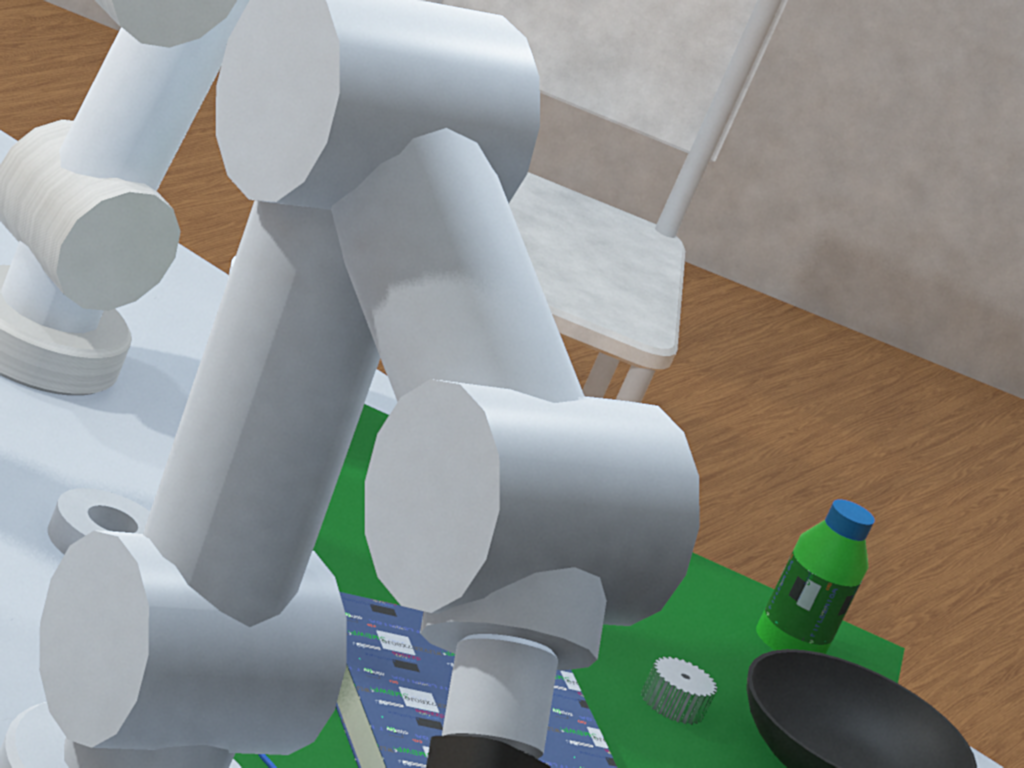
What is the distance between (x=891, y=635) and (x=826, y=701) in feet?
8.553

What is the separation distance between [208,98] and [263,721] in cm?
394.4

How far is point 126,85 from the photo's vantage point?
2.331 meters

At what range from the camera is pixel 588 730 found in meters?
2.205

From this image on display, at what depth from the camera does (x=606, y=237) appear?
4.517m

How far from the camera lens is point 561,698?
2228 millimetres

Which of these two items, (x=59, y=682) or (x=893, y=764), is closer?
(x=59, y=682)

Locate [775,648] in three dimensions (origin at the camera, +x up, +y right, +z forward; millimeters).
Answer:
(-175, 175, 2466)

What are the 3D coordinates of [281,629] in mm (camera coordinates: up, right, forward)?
(-124, -117, 1882)

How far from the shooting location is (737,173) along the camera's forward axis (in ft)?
19.354

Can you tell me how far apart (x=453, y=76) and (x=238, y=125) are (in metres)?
0.110

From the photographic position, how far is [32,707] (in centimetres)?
196.2

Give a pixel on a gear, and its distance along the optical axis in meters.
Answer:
(678, 690), 2.308 meters

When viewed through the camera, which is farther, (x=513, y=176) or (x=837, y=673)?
(x=837, y=673)

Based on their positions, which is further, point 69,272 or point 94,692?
point 69,272

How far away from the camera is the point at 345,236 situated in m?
1.786

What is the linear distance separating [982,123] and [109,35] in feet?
4.525

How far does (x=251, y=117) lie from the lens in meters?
1.801
